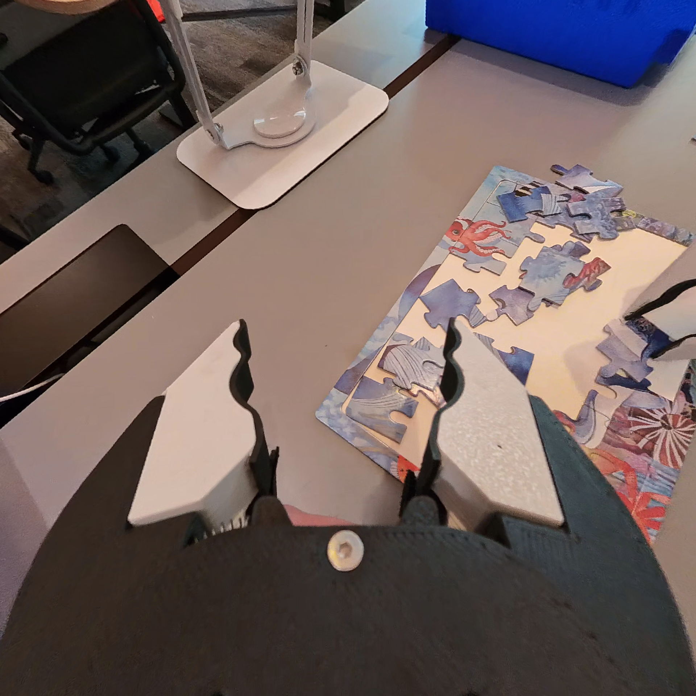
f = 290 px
- Could you check if pixel (601, 11) is closer to the camera than 100 mm?
- no
- Could you check if pixel (268, 331) is closer to the camera than 500 mm?
- yes
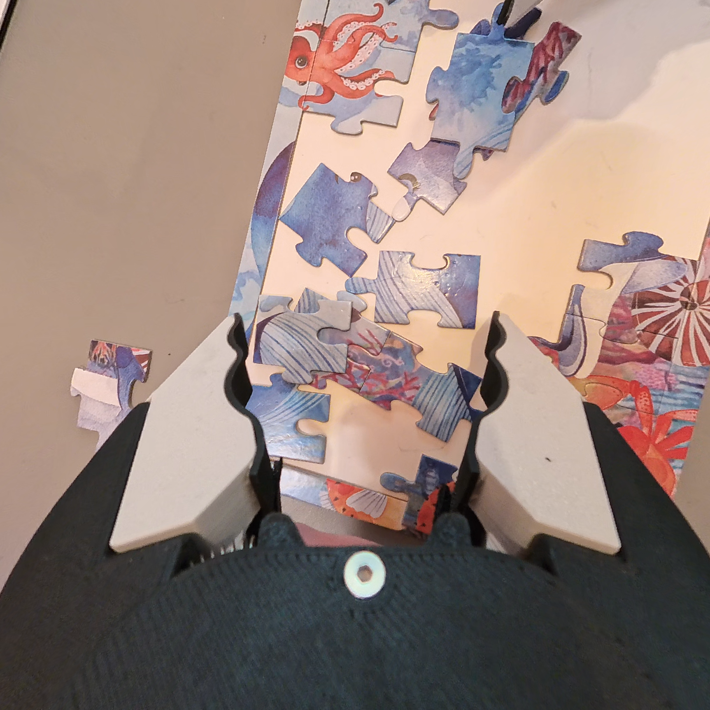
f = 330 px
- Could you check if pixel (653, 56) is closer to the camera than 300 mm?
- yes
- Could you check if pixel (560, 376) is closer to the camera than 71 mm?
- no
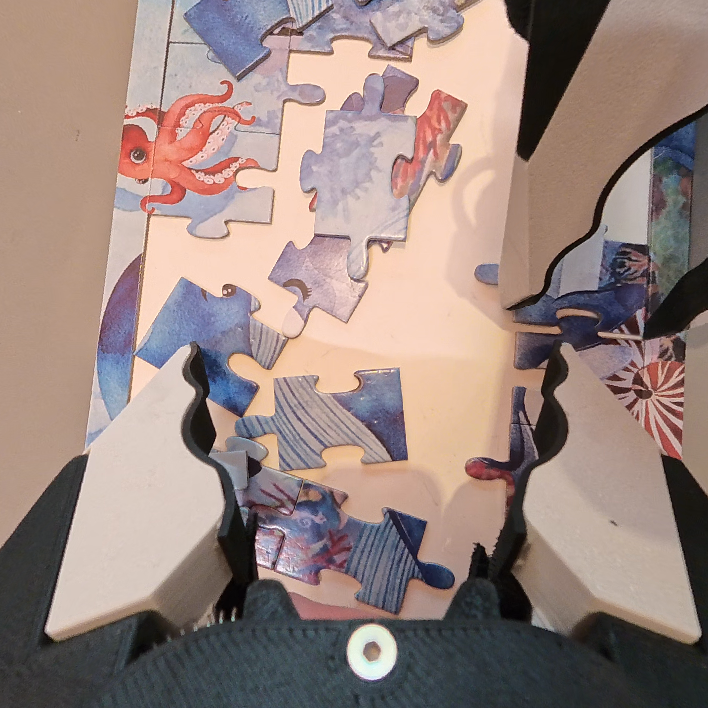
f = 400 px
- Could you check if pixel (291, 57) is closer to the camera than 67 mm?
- no
- Could you check if pixel (652, 253) is closer to the camera than 84 mm?
- no
